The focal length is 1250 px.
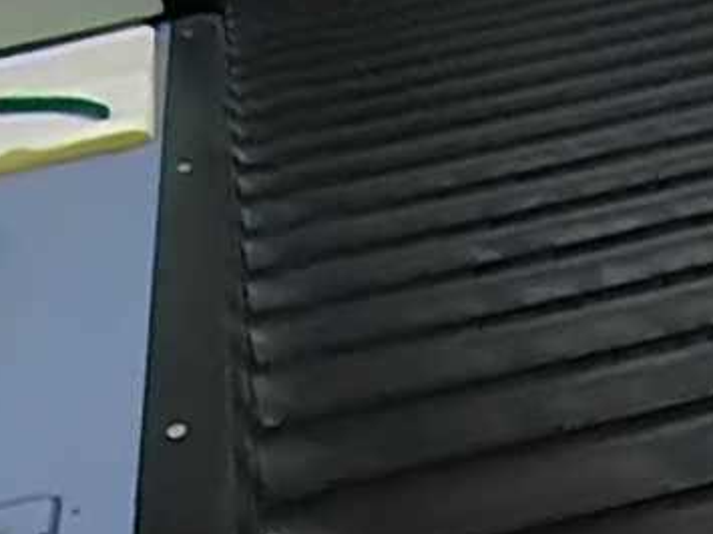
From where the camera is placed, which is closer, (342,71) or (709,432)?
(709,432)

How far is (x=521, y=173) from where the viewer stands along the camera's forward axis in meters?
0.632

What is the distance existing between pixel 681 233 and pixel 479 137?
6.41 inches

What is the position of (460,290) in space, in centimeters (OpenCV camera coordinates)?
(4.7, 1.0, 56.9)

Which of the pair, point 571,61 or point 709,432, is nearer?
point 709,432

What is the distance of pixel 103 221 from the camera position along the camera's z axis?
28.13 inches

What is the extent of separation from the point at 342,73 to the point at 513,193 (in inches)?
9.45

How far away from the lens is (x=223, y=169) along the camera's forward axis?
0.718m

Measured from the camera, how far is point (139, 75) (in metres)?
0.875

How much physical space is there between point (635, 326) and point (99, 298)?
0.270 metres

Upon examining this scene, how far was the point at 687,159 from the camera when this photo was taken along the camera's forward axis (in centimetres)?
62.5

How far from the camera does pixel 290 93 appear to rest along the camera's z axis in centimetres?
82.1

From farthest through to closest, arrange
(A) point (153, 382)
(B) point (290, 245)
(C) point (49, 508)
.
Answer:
(B) point (290, 245) → (A) point (153, 382) → (C) point (49, 508)

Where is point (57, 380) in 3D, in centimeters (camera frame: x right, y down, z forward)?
(-13.0, 5.0, 56.8)

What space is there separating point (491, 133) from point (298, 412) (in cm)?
24.0

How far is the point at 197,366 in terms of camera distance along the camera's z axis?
546mm

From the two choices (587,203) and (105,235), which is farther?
(105,235)

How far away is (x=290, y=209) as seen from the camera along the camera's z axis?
0.668 m

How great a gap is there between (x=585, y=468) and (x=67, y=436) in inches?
8.36

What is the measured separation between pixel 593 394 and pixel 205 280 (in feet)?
0.713

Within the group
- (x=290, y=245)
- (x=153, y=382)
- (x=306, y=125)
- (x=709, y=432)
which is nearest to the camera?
(x=709, y=432)

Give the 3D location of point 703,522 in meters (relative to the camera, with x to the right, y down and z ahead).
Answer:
(0.113, 0.084, 0.401)

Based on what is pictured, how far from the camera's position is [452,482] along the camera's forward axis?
1.500ft
